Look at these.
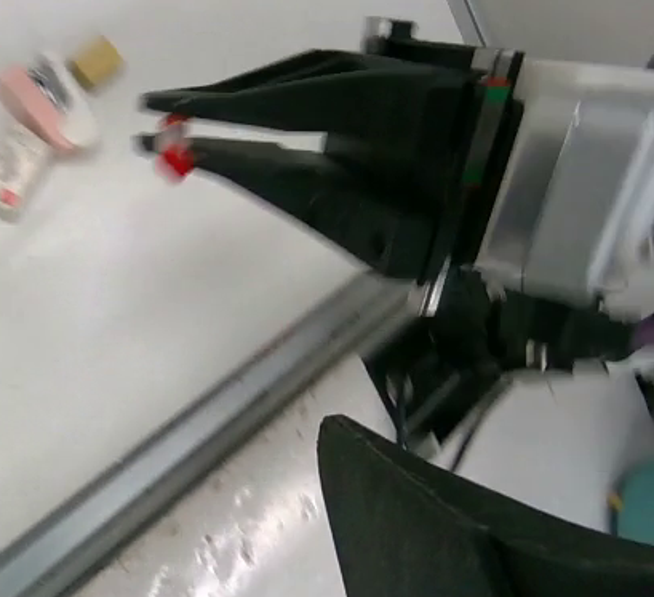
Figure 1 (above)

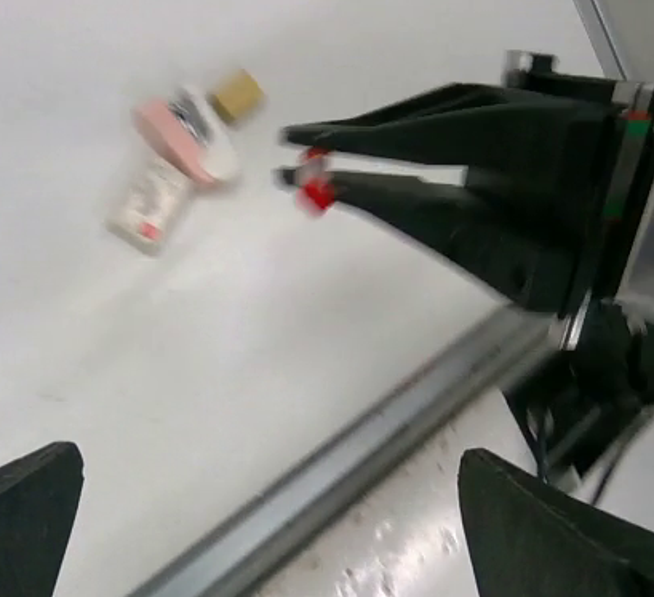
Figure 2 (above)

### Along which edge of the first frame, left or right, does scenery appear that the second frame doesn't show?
right

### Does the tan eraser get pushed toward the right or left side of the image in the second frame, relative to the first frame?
right

